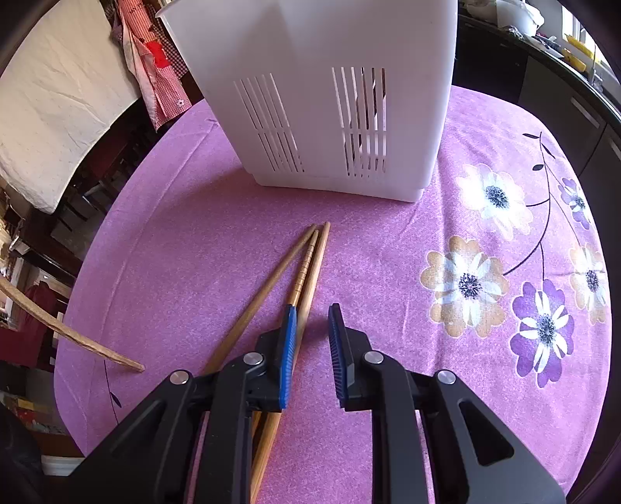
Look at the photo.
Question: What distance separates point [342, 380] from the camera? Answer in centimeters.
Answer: 7.4

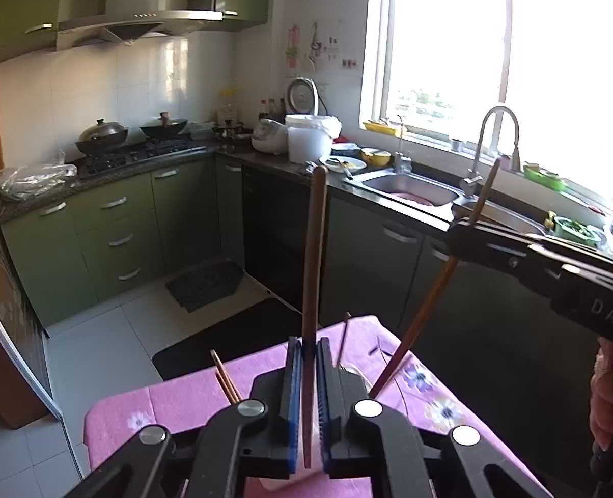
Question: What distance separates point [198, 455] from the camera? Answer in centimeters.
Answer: 5.8

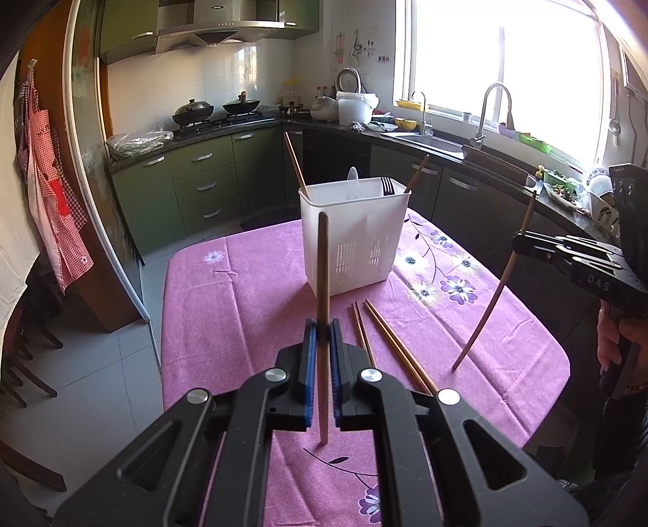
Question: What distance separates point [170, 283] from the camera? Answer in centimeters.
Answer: 39.7

